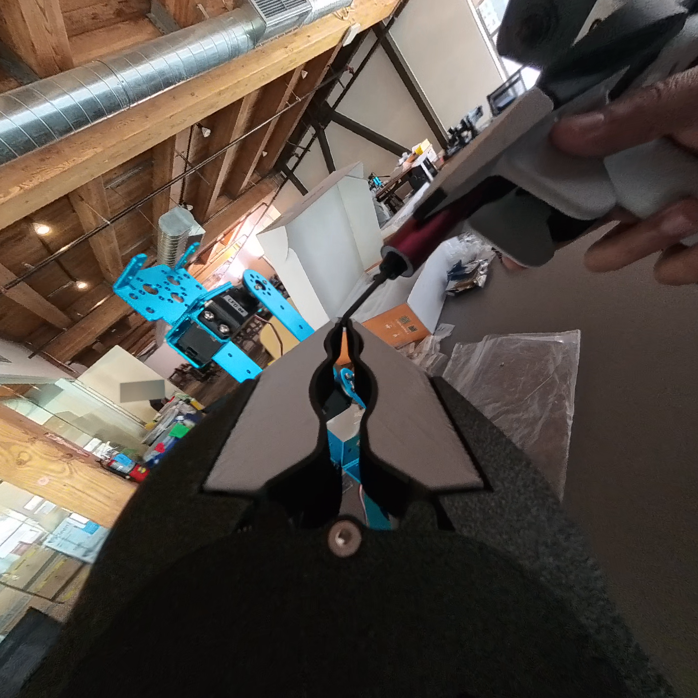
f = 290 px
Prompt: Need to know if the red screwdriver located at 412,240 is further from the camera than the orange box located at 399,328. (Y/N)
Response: N

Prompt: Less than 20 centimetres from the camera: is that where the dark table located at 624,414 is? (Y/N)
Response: N

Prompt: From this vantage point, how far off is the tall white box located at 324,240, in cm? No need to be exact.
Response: Its depth is about 72 centimetres.

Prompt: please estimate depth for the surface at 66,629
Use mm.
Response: It's roughly 45 millimetres from the lens.

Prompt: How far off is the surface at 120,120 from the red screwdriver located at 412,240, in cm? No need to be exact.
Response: Estimated: 329 centimetres.

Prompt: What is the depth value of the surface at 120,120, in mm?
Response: I'd say 2279 millimetres.

